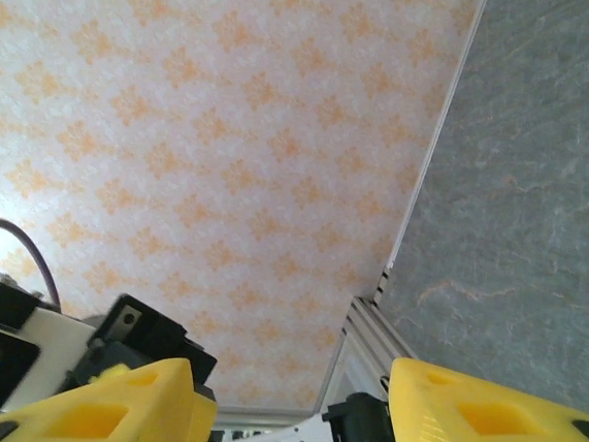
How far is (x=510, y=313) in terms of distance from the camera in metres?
0.452

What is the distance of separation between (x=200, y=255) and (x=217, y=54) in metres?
0.328

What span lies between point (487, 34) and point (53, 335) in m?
0.634

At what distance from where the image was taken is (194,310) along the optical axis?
727mm

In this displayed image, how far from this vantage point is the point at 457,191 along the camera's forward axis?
57.4 cm

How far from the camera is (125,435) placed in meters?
0.060

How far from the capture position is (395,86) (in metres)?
0.691

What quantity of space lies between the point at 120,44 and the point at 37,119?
0.161 m

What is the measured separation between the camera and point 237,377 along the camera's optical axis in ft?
2.612

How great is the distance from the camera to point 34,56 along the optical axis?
0.552m

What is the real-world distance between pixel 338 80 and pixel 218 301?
439 millimetres

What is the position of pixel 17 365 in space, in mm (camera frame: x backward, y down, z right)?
(-182, 66, -128)

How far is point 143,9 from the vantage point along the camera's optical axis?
56.7 centimetres

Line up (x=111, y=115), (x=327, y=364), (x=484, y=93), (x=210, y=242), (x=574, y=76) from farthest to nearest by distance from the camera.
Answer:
(x=327, y=364) → (x=210, y=242) → (x=111, y=115) → (x=484, y=93) → (x=574, y=76)

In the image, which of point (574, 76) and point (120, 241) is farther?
point (120, 241)

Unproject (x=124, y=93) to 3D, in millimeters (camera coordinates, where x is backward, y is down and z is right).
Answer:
(-593, -189, -252)

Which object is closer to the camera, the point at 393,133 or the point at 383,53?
the point at 383,53

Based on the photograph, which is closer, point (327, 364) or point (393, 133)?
point (393, 133)

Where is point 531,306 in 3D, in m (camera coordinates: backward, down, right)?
(-0.429, 0.091, 0.253)

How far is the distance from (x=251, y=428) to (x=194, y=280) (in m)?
0.332

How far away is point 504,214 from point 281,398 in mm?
590

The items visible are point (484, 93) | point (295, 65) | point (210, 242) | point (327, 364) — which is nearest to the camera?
point (484, 93)

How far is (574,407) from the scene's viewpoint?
36.9 cm
